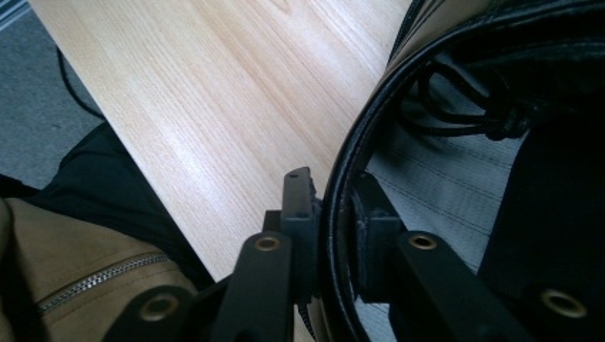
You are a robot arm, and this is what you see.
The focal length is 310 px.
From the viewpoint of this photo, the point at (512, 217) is 0.157 m away.
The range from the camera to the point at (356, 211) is 0.080 m.
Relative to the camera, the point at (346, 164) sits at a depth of 0.082 m.
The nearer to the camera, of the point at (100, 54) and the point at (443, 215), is the point at (443, 215).
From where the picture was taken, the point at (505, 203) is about 0.159 m away.
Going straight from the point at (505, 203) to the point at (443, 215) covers 0.032 m.
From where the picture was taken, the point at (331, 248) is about 0.079 m away.
